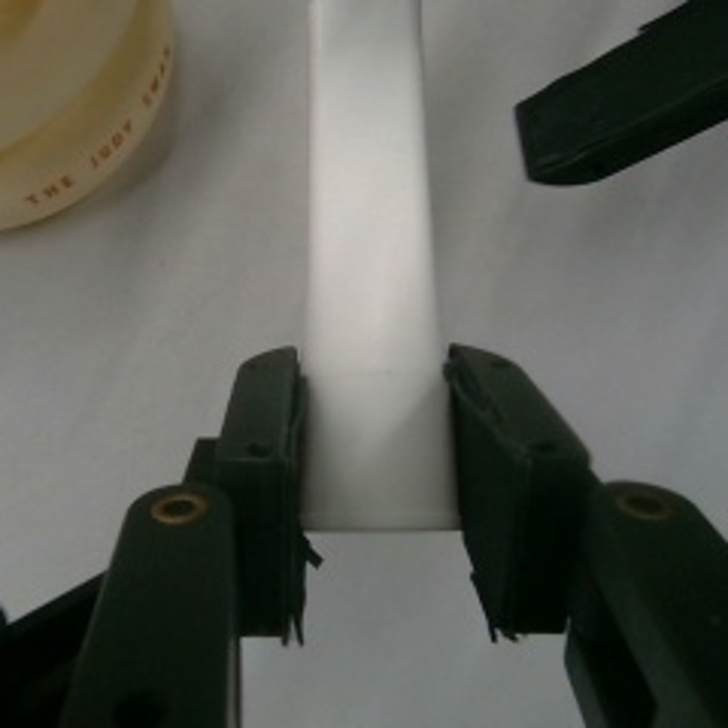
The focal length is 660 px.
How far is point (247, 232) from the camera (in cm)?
17.9
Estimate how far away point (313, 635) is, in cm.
16.0
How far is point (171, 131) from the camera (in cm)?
18.4
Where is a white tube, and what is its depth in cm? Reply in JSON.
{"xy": [380, 462], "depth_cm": 7.9}
